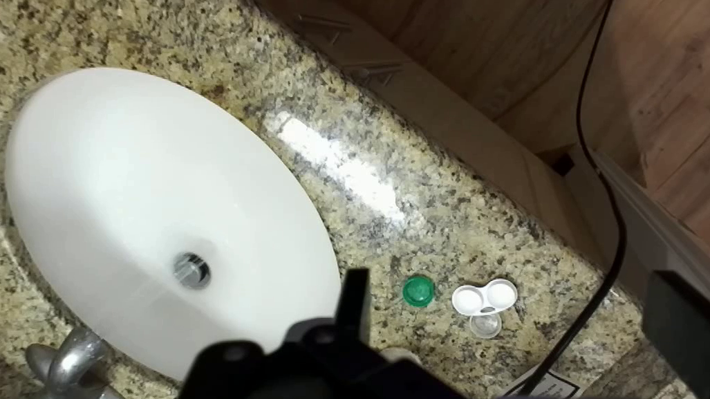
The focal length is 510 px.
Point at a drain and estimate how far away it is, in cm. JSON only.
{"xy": [192, 270], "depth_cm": 54.5}
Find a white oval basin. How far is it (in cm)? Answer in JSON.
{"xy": [146, 156], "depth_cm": 51.9}
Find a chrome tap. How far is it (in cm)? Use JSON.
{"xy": [70, 384], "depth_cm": 56.4}
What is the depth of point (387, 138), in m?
0.466
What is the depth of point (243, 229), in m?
0.526
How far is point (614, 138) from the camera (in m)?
1.231
